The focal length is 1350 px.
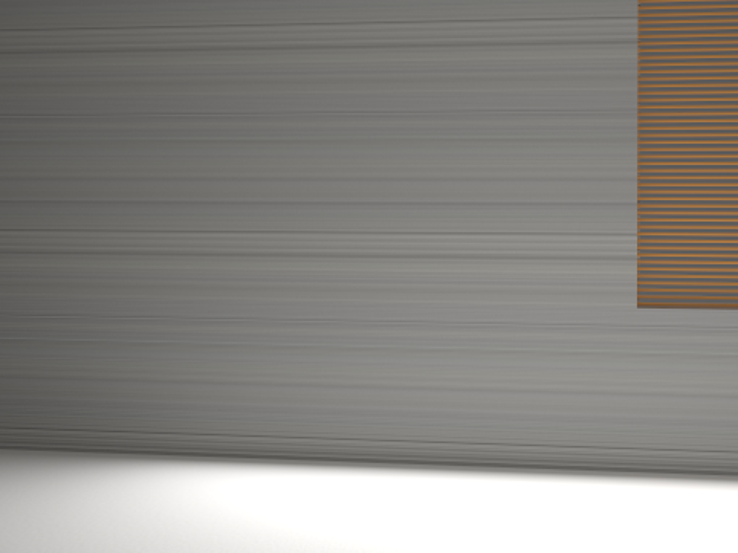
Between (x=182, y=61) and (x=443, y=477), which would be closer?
(x=443, y=477)

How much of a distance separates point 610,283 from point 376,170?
1.07m

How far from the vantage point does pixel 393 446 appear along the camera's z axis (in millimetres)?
5674

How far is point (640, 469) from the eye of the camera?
17.8 ft

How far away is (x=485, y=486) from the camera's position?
17.2ft

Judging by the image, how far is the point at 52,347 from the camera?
602cm

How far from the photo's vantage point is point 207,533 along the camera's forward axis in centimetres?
461

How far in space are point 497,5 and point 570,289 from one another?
47.0 inches

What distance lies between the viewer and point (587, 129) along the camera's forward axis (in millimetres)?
5380

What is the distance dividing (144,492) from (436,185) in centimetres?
167

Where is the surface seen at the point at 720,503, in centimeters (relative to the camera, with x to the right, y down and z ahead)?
(128, 83, 489)

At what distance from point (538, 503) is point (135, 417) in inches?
75.6

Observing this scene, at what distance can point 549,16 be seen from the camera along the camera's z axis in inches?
212

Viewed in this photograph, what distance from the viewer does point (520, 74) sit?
5.43 metres

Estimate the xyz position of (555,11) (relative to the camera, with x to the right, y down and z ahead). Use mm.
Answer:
(753, -1071, 5378)

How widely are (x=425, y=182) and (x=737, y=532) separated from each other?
6.31ft

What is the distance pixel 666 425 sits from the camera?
539 centimetres

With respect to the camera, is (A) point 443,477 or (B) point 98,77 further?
(B) point 98,77

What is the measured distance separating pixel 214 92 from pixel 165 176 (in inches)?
16.5

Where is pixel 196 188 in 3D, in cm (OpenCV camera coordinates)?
(-73, -38, 581)
